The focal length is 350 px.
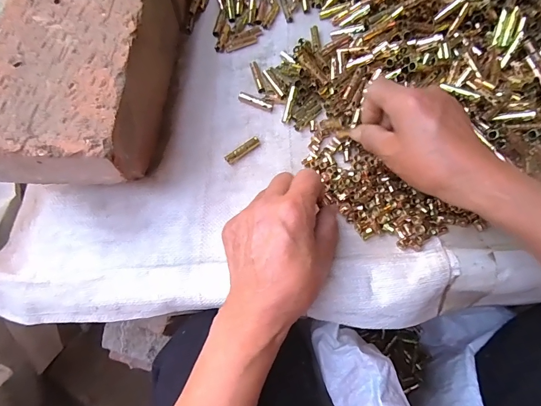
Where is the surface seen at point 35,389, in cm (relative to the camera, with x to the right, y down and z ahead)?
(-33.0, 26.2, 50.3)

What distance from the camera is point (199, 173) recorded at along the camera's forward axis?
347mm

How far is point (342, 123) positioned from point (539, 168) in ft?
0.641

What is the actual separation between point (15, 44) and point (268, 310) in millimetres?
284

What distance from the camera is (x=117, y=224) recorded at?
331 millimetres

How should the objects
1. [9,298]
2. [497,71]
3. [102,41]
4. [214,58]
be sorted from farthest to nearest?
[214,58] → [497,71] → [9,298] → [102,41]

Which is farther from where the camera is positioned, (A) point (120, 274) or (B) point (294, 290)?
(A) point (120, 274)

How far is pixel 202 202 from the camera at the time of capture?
0.334 m

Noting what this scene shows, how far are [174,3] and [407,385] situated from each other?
2.167 ft

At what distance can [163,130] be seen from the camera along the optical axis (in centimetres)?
36.9

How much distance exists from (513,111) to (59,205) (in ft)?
1.488

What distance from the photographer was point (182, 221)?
325 mm

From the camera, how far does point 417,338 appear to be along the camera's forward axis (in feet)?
1.965

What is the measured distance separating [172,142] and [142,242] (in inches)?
4.33

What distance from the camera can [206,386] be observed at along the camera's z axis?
0.741ft

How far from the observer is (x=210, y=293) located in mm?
303

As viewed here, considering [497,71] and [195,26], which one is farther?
[195,26]

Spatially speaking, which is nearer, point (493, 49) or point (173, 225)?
point (173, 225)

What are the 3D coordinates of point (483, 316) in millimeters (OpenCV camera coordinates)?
(326, 173, 524)

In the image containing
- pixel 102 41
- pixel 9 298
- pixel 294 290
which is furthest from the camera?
pixel 9 298

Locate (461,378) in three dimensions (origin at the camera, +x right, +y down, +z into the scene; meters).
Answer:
(0.238, 0.218, 0.428)

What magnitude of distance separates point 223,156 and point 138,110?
9.0 cm

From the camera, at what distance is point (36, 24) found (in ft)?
0.943
